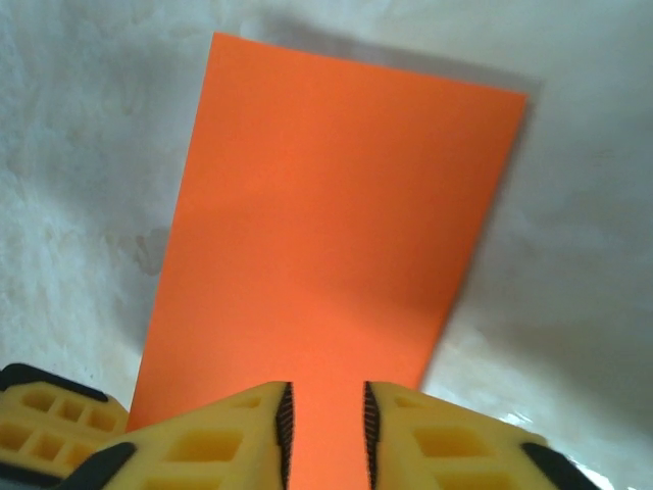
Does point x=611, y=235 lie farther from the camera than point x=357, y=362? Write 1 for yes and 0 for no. 0
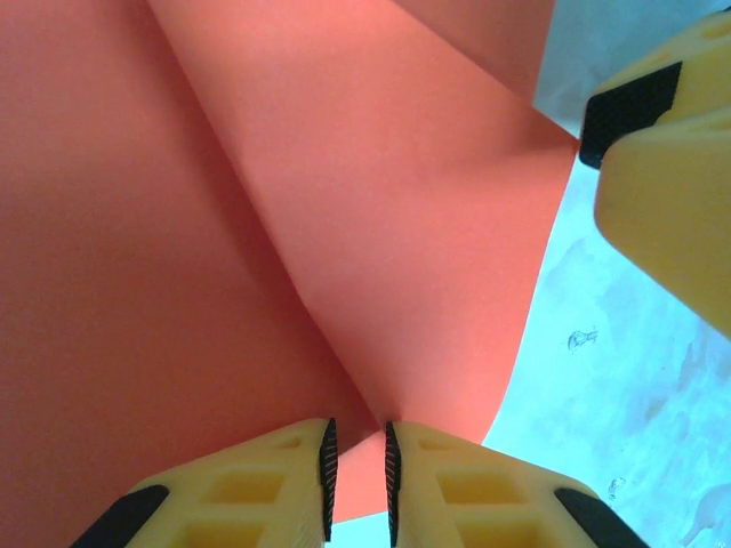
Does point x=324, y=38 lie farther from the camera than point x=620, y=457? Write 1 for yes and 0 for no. 0
